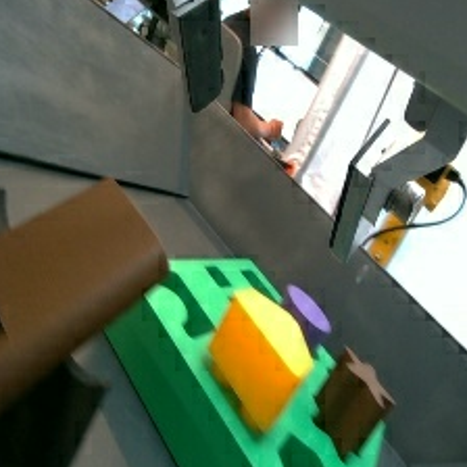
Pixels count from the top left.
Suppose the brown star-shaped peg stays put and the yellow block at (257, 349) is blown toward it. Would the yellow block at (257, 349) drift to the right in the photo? Yes
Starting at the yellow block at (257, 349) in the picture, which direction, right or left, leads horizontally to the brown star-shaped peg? Right
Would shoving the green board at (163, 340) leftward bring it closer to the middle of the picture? No
